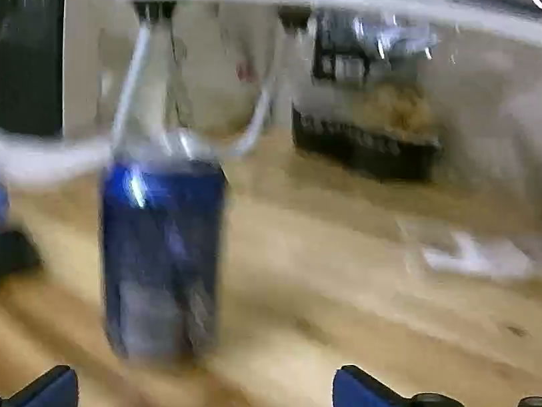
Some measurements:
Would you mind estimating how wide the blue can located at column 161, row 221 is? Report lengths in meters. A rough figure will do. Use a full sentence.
The physical width of the blue can located at column 161, row 221 comes out to 0.05 meters.

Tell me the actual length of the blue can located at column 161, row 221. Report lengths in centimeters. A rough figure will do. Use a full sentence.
Along its longest axis, the blue can located at column 161, row 221 measures 9 centimeters.

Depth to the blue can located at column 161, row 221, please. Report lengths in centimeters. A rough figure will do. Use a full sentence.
Seen from the camera, the blue can located at column 161, row 221 lies at a depth of 20 centimeters.

